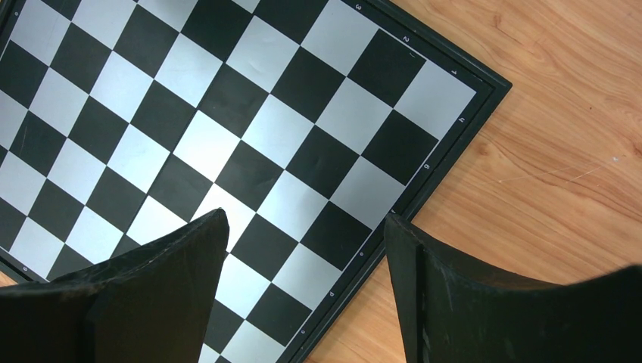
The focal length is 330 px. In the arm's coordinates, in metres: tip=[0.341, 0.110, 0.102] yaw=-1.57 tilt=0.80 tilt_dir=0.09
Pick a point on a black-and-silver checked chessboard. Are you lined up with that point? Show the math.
Black-and-silver checked chessboard: at (288, 111)
Going straight down, the gripper lands at: (318, 198)
Error right in the picture ≈ -0.019 m
Error up in the picture ≈ 0.057 m
Picture right, in the arm's axes = (cos(yaw), sin(yaw)) = (cos(-1.57), sin(-1.57)) = (0.001, -1.000)
Picture up, in the arm's axes = (-sin(yaw), cos(yaw)) = (1.000, 0.001)
Move = error right × picture right + error up × picture up = -0.019 × (0.001, -1.000) + 0.057 × (1.000, 0.001) = (0.057, 0.019) m
New position = tip + move = (0.341, 0.110) + (0.057, 0.019) = (0.398, 0.129) m
Distance to move = √(0.057² + 0.019²) = 0.060 m
Lined up (within 0.02 m)? 0.060 ≥ 0.02, so no
